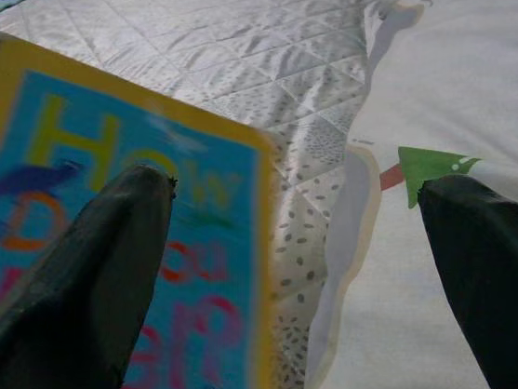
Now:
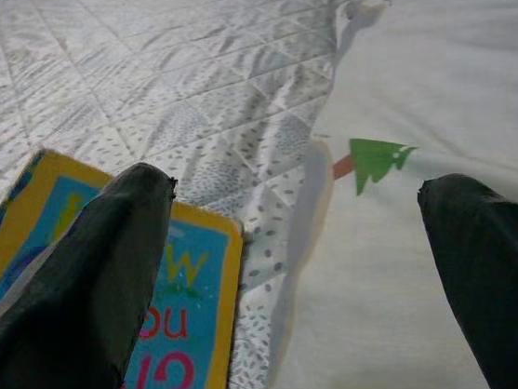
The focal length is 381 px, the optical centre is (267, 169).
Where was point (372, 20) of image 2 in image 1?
[411, 21]
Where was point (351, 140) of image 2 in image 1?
[399, 149]
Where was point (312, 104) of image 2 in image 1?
[341, 107]
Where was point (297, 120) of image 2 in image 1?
[326, 123]
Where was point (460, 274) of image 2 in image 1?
on the gripper
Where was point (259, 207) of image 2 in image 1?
[290, 213]
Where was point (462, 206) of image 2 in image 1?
on the gripper
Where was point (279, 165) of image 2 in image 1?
[309, 169]
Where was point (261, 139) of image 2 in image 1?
[290, 142]
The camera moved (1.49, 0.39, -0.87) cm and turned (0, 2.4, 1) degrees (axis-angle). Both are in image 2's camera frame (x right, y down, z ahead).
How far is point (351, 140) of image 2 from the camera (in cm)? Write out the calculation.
Match in image 1: (399, 149)
Lens distortion: small
Corrected for the turn = (399, 149) rotated by (0, -2.4, -1) degrees = (381, 147)
Disparity in x = 381 - 351 = 30 px
Pixels from centre = 381 - 267 = 114 px
Depth = (focal length × move right - pixels from centre × move ahead) / disparity = (381 × 1.49 - 114 × (-0.87)) / 30 = (567.69 - (-99.18)) / 30 = 666.87 / 30 = 22.2 cm
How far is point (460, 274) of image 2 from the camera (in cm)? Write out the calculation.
Match in image 1: it moves with the camera, so can't triangulate
Depth by eye ≈ 8.3 cm
